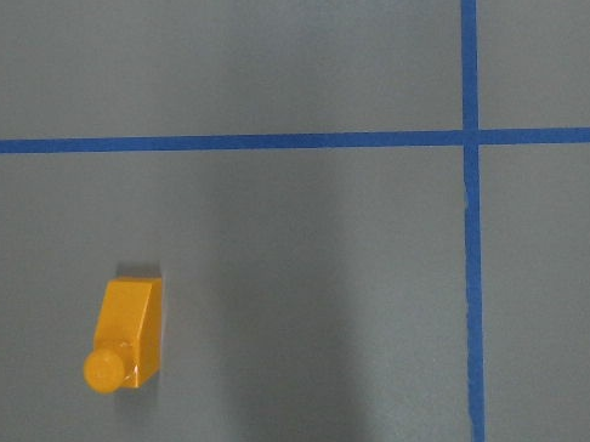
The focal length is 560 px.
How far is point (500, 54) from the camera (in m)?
0.371
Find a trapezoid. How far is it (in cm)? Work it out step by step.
Pixel: (128, 335)
Opposite edges: (121, 387), (125, 275)
Apparent size = √((125 - 121)² + (387 - 275)²) = 112 px
Real size ≈ 7.2 cm
Depth = focal length · real size / apparent size = 560 · 7.2 / 112 = 36.0 cm
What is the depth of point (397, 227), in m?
0.375
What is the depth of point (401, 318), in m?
0.372
